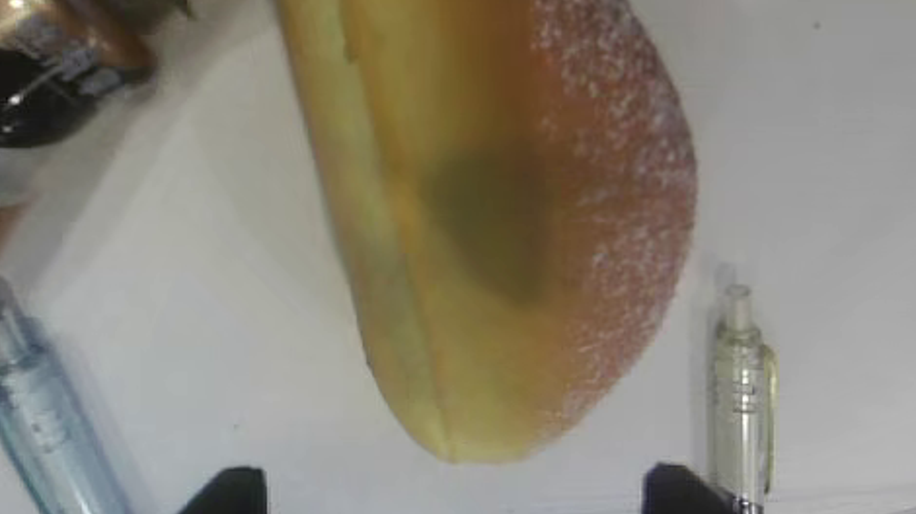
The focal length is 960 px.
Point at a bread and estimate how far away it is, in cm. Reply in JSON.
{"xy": [490, 102], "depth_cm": 13.8}
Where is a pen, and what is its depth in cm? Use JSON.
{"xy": [39, 423], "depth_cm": 19.0}
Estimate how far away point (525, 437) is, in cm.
17.2
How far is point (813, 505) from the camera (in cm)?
25.6
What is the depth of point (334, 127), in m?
0.147
